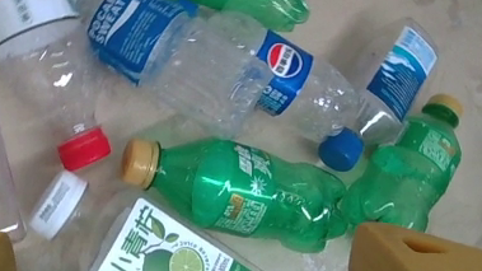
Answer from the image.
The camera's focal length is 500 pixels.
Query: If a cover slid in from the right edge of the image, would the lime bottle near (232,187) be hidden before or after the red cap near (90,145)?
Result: before
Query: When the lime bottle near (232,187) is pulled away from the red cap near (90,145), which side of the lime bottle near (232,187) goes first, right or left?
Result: right
